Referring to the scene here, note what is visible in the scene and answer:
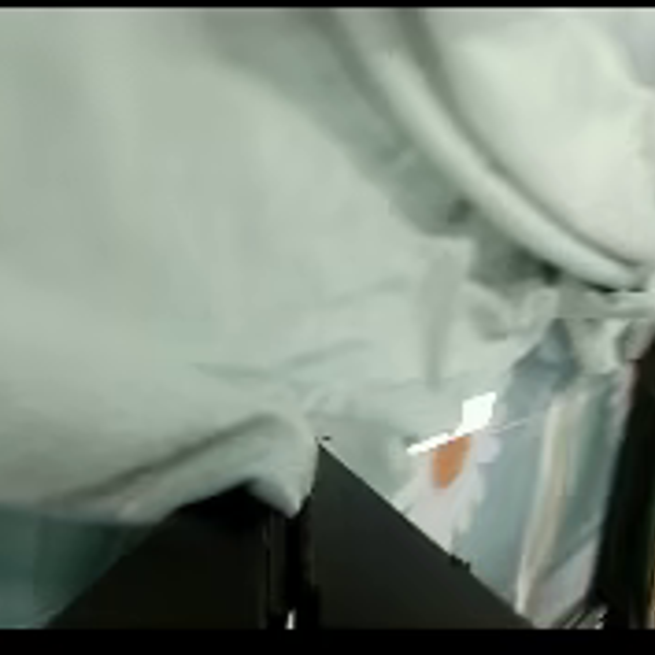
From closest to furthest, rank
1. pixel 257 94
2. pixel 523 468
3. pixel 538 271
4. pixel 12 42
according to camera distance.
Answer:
1. pixel 12 42
2. pixel 257 94
3. pixel 538 271
4. pixel 523 468

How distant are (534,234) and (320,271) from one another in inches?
4.70

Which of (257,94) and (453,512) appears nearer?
(257,94)

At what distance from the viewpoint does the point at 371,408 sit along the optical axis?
1.056ft

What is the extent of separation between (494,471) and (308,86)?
277 millimetres

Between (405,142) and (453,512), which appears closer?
(405,142)

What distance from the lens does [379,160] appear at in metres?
0.28

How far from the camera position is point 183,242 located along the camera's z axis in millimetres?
219

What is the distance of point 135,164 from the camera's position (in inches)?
7.91

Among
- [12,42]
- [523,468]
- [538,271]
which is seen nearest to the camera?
[12,42]

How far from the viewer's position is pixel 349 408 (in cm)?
31.0

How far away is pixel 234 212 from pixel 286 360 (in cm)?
5.6

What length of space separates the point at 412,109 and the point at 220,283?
93mm

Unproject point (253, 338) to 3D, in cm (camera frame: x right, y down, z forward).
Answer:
(-2.1, 0.3, 25.3)

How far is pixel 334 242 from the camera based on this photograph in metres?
0.27

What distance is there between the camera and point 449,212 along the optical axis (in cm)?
32.6

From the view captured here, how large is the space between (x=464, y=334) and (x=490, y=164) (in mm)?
73

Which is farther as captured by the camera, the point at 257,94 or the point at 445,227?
the point at 445,227

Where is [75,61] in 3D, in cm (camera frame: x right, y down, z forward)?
(-5.2, -5.5, 18.2)

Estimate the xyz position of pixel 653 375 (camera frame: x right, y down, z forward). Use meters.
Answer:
(0.243, 0.036, 0.671)

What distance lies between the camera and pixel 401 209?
0.985 feet

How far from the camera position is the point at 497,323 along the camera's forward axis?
38.2 cm

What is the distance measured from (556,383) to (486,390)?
0.11 meters
